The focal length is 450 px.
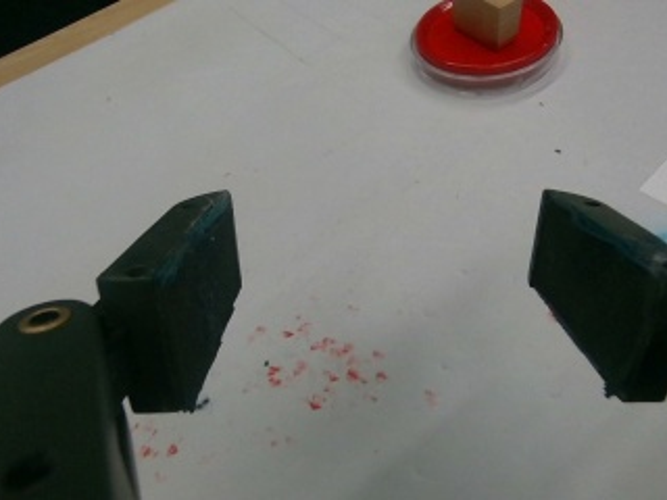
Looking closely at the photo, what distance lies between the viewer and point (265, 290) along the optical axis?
7.57 inches

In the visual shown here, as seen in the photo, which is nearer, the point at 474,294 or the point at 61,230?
the point at 474,294

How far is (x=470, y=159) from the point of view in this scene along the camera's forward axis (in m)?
0.21

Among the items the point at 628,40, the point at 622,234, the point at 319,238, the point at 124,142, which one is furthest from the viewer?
the point at 124,142

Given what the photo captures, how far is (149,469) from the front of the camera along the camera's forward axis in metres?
0.16

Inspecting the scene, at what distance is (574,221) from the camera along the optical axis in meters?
0.09

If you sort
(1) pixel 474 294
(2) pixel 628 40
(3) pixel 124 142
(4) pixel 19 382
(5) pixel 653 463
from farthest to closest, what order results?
(3) pixel 124 142 > (2) pixel 628 40 > (1) pixel 474 294 > (5) pixel 653 463 > (4) pixel 19 382

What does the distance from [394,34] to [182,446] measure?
25.1cm

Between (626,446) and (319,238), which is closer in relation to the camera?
(626,446)

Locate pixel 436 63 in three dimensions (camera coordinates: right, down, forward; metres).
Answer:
(0.054, -0.098, 0.233)

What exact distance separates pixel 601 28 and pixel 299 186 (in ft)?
0.63

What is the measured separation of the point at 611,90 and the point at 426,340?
161mm

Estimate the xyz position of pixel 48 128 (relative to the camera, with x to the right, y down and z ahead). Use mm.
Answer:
(-179, -77, 294)

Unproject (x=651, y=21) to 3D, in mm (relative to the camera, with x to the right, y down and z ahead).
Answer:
(175, -126, 236)

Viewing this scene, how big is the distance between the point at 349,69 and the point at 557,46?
11.4 cm

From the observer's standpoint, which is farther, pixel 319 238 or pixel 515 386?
pixel 319 238

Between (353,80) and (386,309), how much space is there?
14.8 centimetres

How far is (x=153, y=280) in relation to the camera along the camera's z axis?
73mm

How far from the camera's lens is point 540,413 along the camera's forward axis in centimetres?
14.3

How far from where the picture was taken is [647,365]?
0.08 m

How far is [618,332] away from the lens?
8.0cm

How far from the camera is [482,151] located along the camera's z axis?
0.21 meters

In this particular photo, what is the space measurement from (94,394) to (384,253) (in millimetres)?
143
